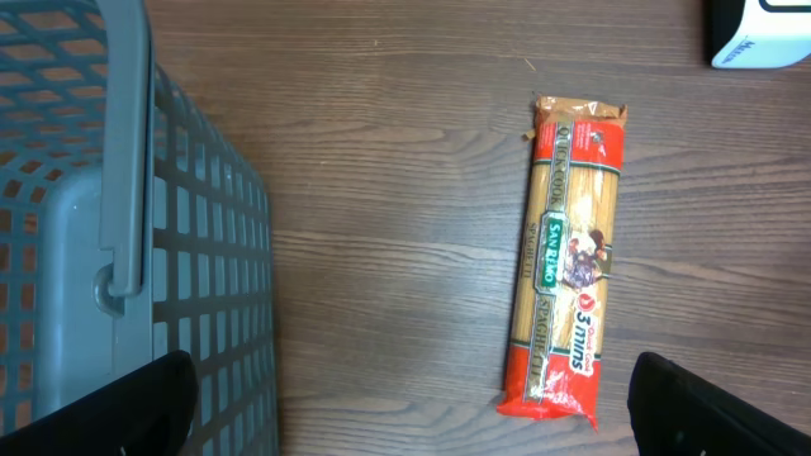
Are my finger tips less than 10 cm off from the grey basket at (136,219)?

Nope.

